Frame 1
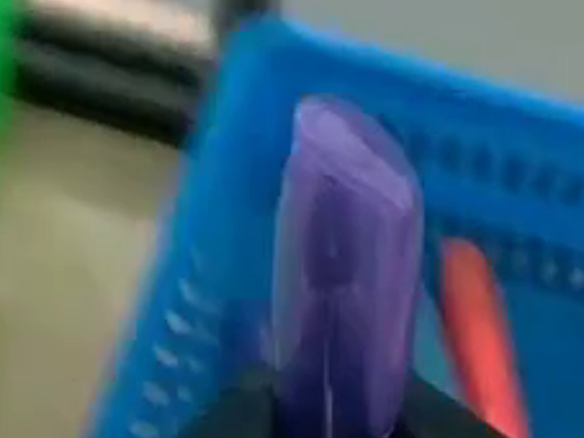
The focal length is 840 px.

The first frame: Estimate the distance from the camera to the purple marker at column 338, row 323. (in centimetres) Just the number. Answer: 8.4
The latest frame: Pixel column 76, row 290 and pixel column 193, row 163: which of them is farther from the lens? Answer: pixel column 76, row 290
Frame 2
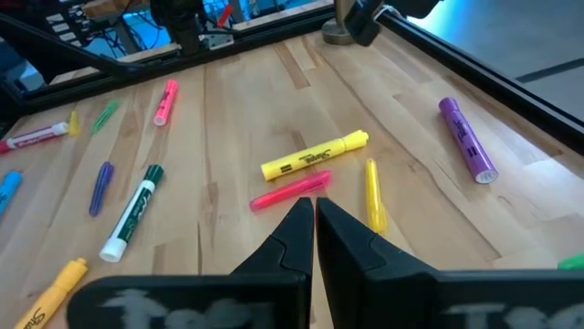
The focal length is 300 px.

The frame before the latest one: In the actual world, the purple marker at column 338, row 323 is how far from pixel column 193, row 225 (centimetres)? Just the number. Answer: 7.3
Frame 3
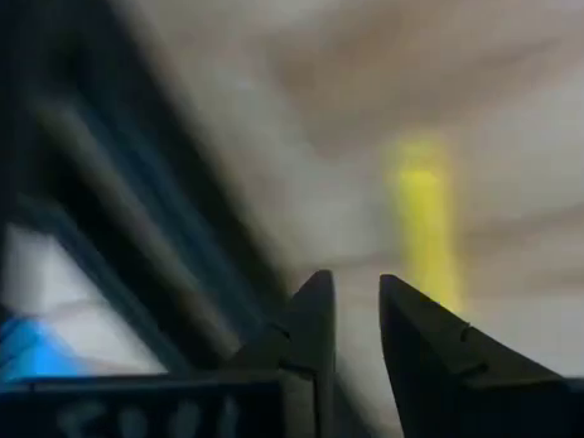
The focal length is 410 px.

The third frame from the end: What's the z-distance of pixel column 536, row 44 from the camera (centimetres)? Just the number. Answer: 131.8
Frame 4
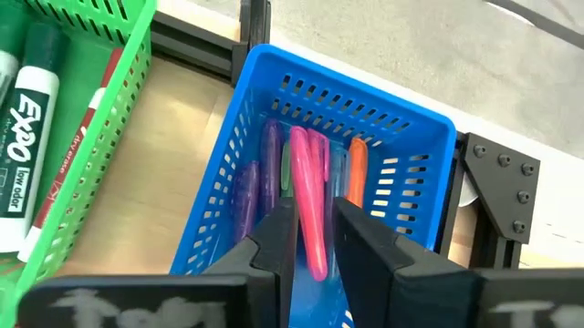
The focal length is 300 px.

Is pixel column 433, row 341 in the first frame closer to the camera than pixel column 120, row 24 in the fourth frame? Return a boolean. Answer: false
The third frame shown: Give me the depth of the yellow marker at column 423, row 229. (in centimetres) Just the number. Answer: 11.5
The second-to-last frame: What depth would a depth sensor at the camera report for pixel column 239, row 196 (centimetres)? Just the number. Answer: 13.8
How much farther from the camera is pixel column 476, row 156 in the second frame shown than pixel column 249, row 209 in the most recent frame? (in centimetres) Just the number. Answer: 10.5
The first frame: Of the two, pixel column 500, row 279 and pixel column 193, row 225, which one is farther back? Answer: pixel column 500, row 279
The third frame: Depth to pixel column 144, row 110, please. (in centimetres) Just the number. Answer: 12.1
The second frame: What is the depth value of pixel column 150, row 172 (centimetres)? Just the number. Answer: 34.7
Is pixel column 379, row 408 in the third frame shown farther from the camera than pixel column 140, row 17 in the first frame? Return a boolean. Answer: false
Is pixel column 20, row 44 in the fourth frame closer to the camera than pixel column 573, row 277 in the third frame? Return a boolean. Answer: false
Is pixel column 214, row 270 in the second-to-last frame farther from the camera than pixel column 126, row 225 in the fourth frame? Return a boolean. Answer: false
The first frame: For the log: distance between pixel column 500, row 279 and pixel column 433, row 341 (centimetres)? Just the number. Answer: 3.2
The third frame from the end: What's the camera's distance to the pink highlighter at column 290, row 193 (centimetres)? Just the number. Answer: 29.5
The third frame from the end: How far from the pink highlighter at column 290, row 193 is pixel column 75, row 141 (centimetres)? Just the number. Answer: 38.5
